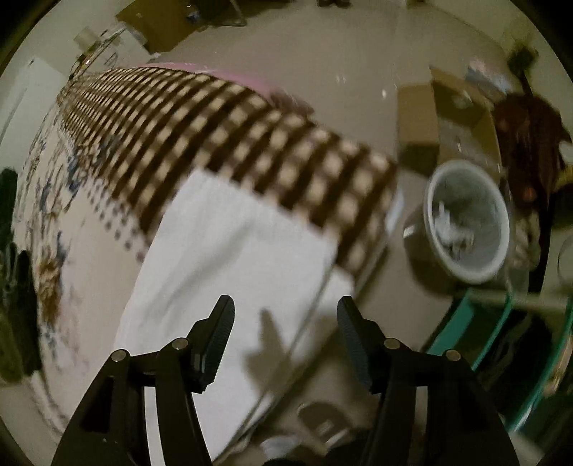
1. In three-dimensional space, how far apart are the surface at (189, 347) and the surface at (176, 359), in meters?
Close to 0.008 meters.
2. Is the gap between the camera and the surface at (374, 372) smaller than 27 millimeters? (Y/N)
N
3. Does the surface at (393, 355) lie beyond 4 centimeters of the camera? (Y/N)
Y
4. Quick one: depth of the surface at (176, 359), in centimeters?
That's 6.6 centimeters.
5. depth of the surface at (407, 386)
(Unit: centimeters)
Roughly 5.0 centimeters from the viewpoint.
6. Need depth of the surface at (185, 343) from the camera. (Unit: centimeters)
7.4 centimeters from the camera.
